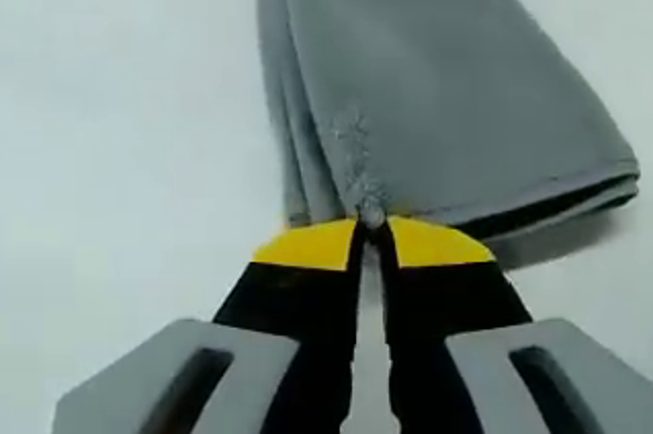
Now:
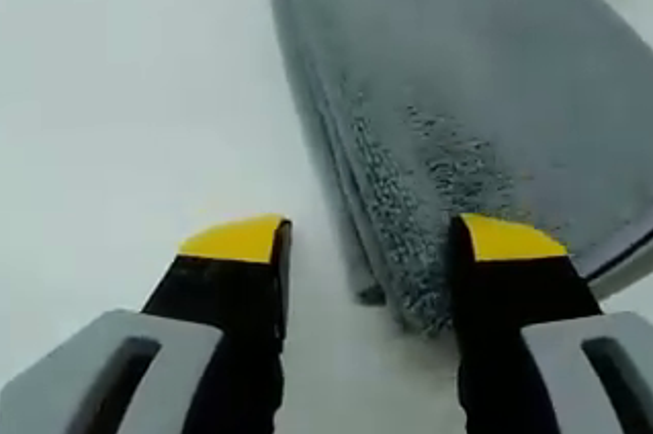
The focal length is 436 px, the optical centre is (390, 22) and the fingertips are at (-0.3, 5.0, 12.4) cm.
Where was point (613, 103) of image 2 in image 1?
[522, 110]
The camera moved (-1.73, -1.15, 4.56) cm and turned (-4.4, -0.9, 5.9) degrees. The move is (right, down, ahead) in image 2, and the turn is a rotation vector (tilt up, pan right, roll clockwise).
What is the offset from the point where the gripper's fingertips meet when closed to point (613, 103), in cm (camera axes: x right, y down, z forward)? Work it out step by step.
In image 1: (522, 110)
Lens distortion: too large to triangulate
Depth by eye ~ 15.3 cm
Right of the camera ~ 8.8 cm
Down from the camera ~ 3.2 cm
Offset = (right, down, depth) - fingertips = (8.8, 3.2, 15.3) - (-0.3, 5.0, 12.4) = (9.1, -1.8, 2.9) cm
Between the fingers? no
